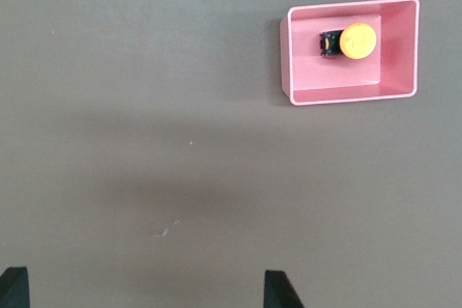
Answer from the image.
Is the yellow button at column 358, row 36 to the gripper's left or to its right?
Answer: Right!
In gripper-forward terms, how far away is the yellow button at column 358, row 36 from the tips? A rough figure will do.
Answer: 28 cm in the pointing direction.
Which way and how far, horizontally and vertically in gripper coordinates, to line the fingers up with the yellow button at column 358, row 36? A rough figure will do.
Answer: It's 21 cm right and 13 cm up.
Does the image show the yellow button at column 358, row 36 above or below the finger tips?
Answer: The yellow button at column 358, row 36 appears above the finger tips in the image.
